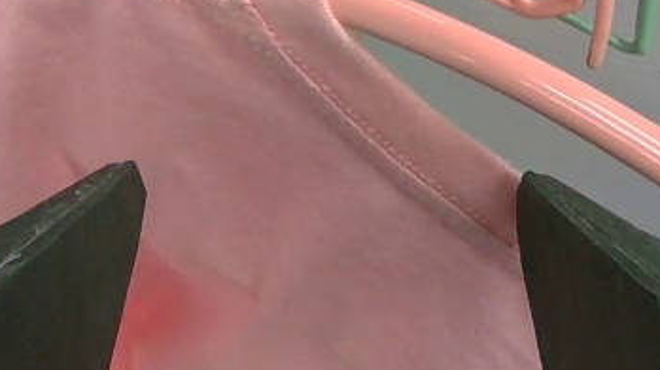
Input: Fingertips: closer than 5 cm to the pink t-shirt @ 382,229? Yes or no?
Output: yes
